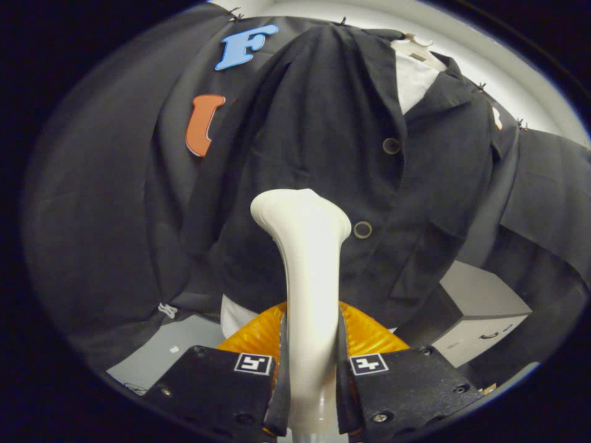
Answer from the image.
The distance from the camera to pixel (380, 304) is 24.5 cm.
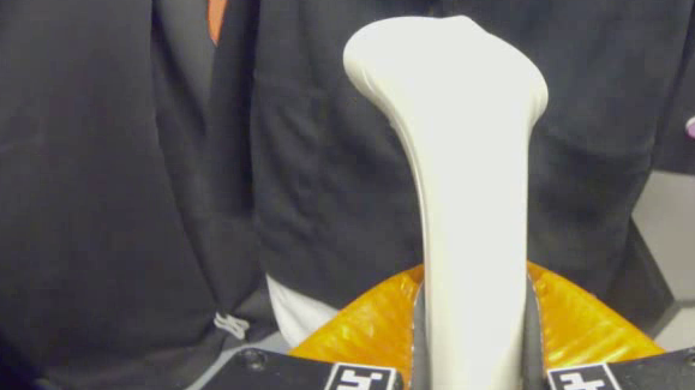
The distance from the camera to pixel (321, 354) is 9.5 cm.
